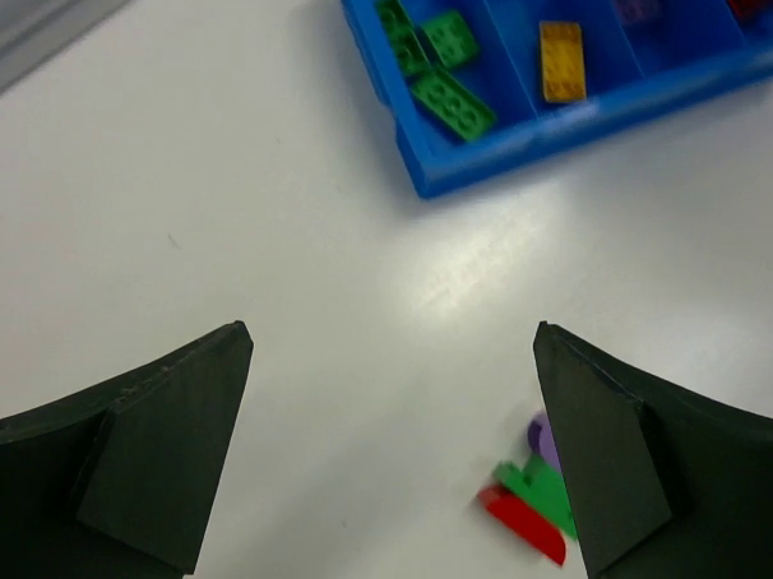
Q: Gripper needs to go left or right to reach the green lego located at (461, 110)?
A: I'd say right.
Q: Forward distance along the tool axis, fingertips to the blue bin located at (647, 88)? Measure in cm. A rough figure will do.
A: Roughly 21cm ahead of the tips.
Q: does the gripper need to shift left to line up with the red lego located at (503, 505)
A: nope
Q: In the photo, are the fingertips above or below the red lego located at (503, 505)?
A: In the photo, the fingertips are above the red lego located at (503, 505).
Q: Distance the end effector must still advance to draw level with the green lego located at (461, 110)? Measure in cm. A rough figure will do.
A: Still 26cm.
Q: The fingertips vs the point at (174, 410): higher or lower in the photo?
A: In the photo, the fingertips appear higher than the point at (174, 410).
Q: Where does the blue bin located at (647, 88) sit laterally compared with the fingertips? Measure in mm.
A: 159mm to the right to line up with the blue bin located at (647, 88).
